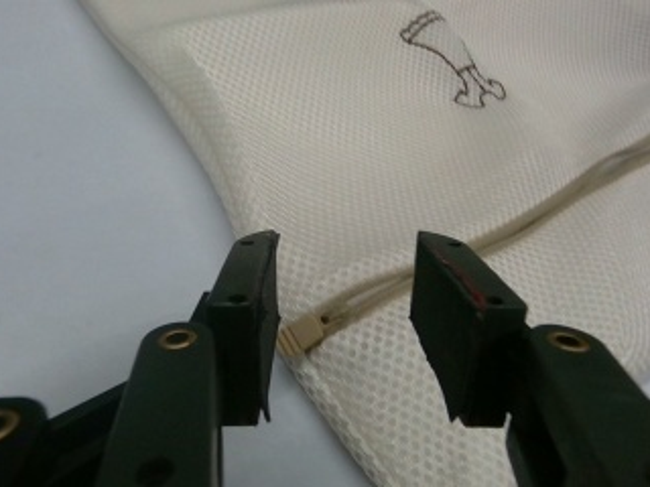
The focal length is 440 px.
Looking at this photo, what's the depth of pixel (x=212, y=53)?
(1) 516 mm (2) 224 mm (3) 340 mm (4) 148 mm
(2) 224 mm
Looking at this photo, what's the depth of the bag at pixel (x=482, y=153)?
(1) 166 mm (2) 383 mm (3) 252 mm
(3) 252 mm
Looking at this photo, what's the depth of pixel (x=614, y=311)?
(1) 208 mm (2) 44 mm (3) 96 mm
(1) 208 mm
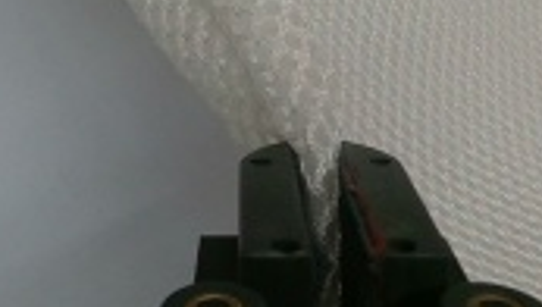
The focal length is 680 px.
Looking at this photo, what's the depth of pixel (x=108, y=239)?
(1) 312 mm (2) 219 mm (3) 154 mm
(3) 154 mm
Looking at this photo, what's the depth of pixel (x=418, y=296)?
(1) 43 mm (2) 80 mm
(2) 80 mm
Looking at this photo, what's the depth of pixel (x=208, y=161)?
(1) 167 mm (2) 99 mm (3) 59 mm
(1) 167 mm
